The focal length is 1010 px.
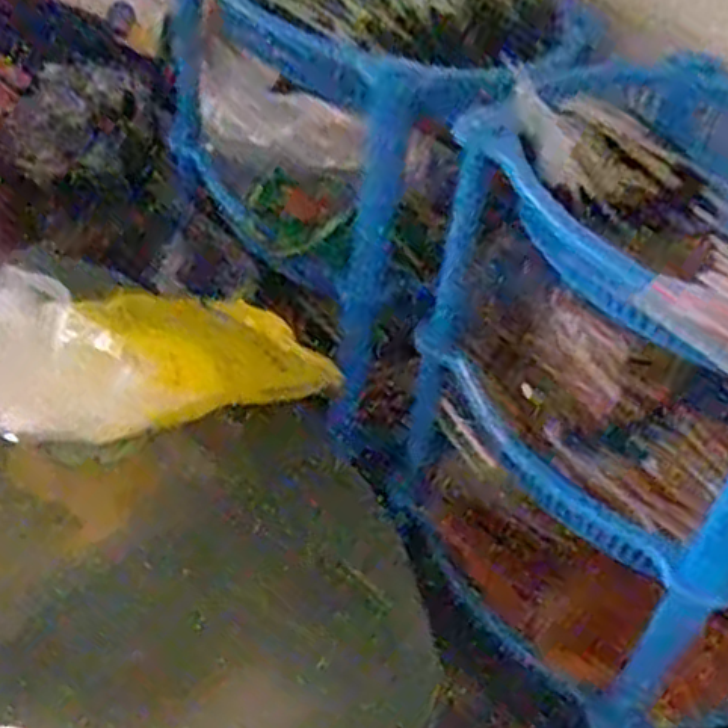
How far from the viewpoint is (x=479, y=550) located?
0.66 meters

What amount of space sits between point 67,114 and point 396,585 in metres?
0.47

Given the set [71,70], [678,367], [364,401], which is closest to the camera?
[678,367]

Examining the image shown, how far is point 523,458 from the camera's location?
65.2 centimetres

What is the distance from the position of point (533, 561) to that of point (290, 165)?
315 mm

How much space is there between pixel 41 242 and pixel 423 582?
0.46 meters

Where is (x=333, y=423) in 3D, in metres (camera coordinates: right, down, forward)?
(-0.021, 0.041, 0.669)

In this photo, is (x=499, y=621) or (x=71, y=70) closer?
(x=499, y=621)

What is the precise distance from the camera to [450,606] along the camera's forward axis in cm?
65.7

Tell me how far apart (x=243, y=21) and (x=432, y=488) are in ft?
1.11

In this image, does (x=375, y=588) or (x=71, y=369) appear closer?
(x=71, y=369)

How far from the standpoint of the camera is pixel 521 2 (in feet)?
2.29

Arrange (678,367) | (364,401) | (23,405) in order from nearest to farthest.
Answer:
(23,405) < (678,367) < (364,401)

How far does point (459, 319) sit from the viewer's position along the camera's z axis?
0.65 m

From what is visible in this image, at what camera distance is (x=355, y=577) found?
66.1 centimetres

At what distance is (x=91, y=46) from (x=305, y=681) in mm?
517

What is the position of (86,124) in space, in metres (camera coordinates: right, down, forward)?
(-0.227, -0.190, 0.842)

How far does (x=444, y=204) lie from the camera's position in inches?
25.78

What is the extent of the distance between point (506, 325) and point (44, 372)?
283mm

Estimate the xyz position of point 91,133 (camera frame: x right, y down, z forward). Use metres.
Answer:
(-0.224, -0.184, 0.846)

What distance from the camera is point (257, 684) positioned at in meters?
0.64

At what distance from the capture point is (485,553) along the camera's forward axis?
656 millimetres

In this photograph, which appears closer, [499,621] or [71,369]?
[71,369]
